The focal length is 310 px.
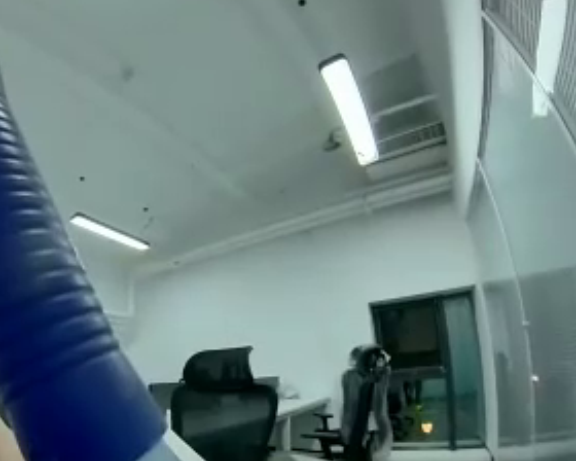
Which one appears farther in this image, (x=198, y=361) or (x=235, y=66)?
(x=235, y=66)

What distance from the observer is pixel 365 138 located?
295.3 centimetres

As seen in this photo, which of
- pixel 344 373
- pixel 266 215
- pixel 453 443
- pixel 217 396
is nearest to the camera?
pixel 217 396

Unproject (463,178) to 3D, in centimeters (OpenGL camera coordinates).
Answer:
(176.0, 56.0, -315.4)

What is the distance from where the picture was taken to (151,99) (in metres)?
3.011

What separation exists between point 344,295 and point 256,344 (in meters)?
1.413

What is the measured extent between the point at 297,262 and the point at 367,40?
2.802 metres

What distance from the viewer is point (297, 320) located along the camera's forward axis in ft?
13.718

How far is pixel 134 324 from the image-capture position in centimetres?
512.0

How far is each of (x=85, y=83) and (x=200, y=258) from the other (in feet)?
10.329

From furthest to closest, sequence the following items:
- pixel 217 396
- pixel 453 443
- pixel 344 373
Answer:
pixel 453 443 → pixel 344 373 → pixel 217 396

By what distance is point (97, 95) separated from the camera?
2713 mm

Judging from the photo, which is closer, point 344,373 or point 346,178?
point 344,373

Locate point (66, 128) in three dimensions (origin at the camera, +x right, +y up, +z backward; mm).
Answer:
(-2372, 1287, -2923)

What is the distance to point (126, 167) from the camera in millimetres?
3729

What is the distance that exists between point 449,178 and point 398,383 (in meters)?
2.542

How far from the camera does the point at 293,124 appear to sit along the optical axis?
376.2cm

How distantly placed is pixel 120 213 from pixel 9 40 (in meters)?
3.060

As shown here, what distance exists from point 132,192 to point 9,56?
8.077 feet

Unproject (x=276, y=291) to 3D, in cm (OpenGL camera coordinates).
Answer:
(-14.3, -85.6, -442.0)

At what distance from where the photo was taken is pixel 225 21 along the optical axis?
2540 millimetres

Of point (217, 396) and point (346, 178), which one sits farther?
point (346, 178)

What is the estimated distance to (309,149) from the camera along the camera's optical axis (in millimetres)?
4152
